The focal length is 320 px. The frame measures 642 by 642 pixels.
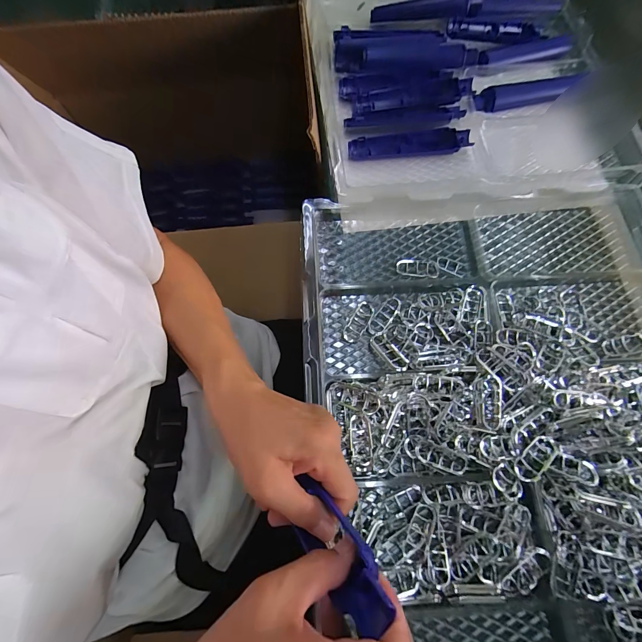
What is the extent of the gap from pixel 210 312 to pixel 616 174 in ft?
1.840

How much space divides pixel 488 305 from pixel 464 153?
0.778 ft

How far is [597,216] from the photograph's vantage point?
16.87 inches

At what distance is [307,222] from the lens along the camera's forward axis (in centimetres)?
38.7

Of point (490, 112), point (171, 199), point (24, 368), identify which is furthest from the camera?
point (171, 199)

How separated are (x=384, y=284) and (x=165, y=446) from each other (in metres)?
0.290

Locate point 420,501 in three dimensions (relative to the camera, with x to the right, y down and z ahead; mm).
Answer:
(100, 181, 322)

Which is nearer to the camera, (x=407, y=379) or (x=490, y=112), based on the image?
(x=407, y=379)

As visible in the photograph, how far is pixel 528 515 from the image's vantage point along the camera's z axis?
0.996 feet

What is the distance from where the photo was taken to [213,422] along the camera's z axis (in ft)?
1.073

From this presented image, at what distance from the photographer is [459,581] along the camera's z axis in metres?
0.294

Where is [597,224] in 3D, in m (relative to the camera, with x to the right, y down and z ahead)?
(0.367, -0.129, 0.426)

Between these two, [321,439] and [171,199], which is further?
[171,199]

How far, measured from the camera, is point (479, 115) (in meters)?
0.476

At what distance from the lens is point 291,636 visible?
168 mm

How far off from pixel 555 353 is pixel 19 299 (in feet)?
1.519

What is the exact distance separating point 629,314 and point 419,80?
1.393 ft

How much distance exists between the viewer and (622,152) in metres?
0.447

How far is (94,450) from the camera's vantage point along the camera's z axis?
0.241 meters

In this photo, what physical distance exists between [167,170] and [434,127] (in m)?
0.766

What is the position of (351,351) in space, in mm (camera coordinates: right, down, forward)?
(35, 35, 371)

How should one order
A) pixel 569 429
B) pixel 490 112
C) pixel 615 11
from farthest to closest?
pixel 615 11
pixel 490 112
pixel 569 429

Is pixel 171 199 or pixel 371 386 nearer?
pixel 371 386
